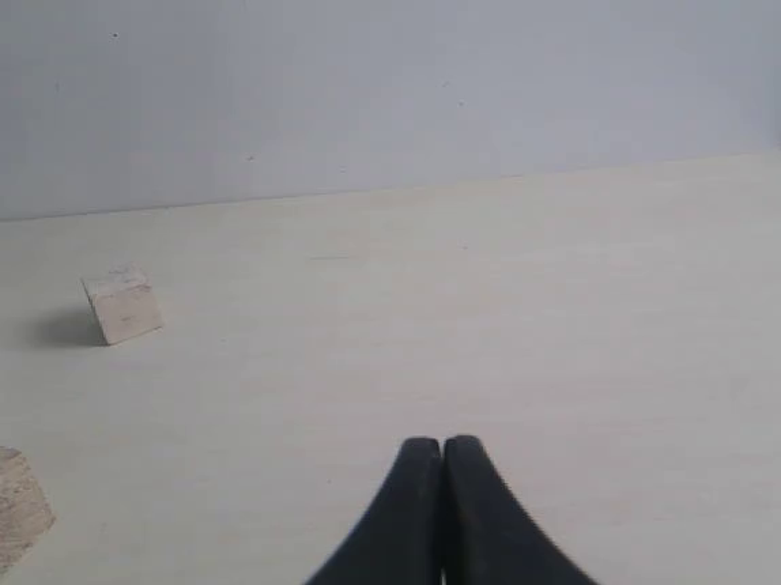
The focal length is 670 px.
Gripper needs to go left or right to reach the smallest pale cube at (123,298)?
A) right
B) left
B) left
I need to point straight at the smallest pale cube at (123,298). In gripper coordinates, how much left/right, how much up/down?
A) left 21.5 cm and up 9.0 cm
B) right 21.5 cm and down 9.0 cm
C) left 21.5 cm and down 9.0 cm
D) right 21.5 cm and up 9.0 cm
C) left 21.5 cm and down 9.0 cm
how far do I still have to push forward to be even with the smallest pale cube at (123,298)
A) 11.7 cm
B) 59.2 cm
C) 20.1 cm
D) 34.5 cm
D) 34.5 cm
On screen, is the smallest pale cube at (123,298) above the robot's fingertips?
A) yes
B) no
A) yes
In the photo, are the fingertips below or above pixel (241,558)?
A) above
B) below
A) above
